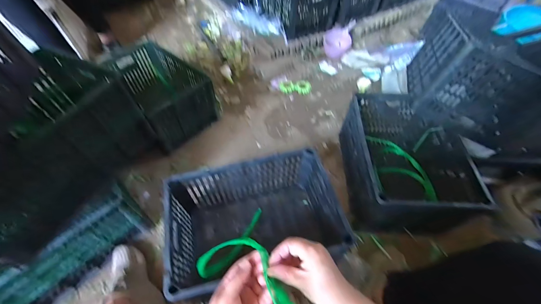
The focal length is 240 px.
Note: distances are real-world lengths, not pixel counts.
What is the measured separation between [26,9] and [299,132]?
1.295 meters

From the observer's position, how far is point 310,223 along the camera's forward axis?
78.8 centimetres

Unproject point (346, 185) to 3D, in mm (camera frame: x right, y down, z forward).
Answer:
(296, 130, 916)

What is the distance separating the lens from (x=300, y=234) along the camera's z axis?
75.4cm

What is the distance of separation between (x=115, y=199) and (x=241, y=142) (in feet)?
1.757

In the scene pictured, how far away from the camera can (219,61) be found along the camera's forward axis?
4.791 feet

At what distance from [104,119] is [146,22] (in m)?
1.737

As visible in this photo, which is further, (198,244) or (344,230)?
(198,244)

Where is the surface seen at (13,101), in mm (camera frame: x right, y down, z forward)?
(-524, -103, 483)

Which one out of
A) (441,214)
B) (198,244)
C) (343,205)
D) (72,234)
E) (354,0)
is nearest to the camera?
(72,234)

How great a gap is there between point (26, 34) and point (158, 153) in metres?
0.805

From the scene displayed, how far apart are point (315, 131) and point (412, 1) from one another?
1.539 meters

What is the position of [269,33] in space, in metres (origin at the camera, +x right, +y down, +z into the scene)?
(-0.004, -0.722, 1.438)

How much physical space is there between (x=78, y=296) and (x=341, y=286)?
80.5cm

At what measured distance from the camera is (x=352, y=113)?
0.885m

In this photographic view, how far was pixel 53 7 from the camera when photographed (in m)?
1.263

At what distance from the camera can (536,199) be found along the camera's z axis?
2.258ft

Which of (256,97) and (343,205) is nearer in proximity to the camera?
(343,205)

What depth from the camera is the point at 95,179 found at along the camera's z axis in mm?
625

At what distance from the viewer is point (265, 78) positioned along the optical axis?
4.244 ft

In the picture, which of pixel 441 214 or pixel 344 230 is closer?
pixel 344 230

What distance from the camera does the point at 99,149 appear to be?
1.959ft

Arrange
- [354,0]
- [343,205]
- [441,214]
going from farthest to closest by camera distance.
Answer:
[354,0] > [441,214] > [343,205]
